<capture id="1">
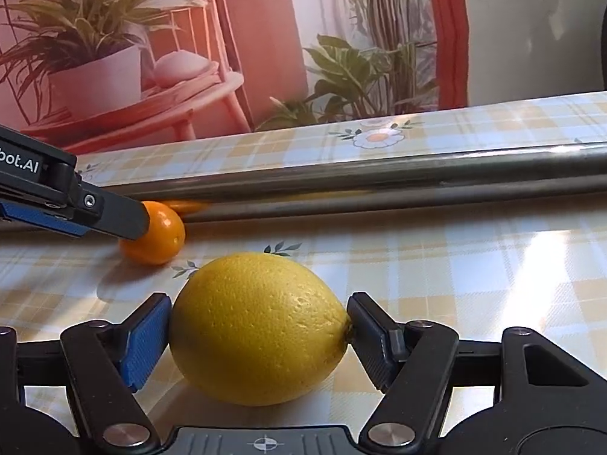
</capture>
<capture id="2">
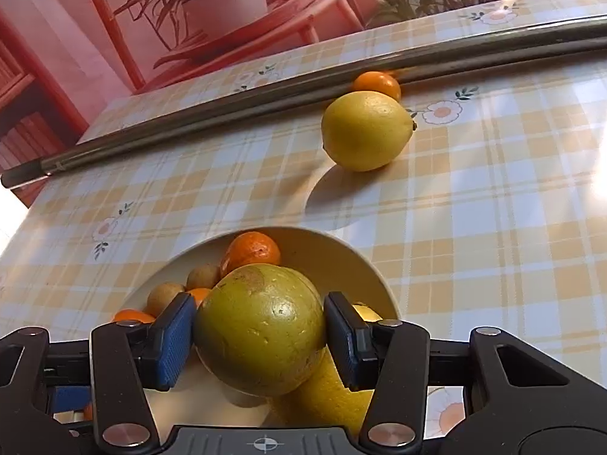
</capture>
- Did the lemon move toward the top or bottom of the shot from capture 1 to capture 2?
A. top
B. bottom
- A. top
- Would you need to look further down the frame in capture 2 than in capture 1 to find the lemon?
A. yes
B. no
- B. no
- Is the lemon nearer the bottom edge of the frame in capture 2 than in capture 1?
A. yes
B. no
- B. no
